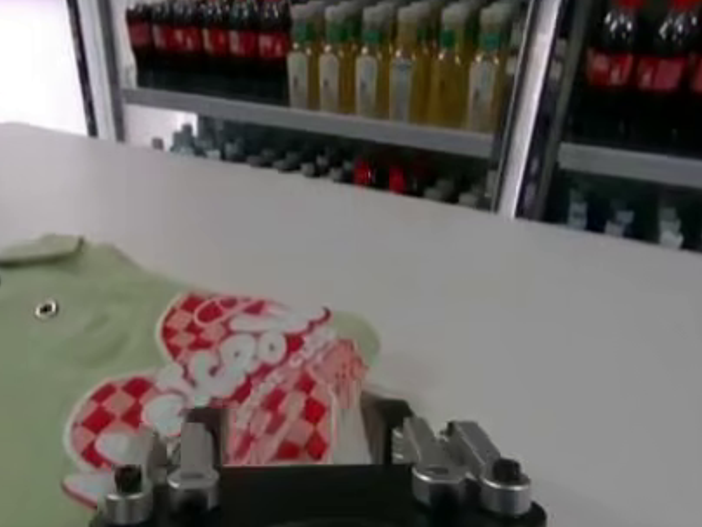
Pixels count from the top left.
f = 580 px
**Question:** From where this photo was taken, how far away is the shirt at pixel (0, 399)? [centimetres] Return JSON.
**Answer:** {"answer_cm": 28.8}

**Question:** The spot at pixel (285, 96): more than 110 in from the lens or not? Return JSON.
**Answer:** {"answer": false}

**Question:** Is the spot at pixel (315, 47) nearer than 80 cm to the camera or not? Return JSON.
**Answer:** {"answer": false}

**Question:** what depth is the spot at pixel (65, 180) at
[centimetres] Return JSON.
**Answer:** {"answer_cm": 60.0}

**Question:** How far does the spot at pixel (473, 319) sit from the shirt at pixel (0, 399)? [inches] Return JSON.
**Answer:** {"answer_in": 11.6}

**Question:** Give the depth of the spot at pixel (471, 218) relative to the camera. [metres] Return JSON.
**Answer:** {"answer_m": 0.542}

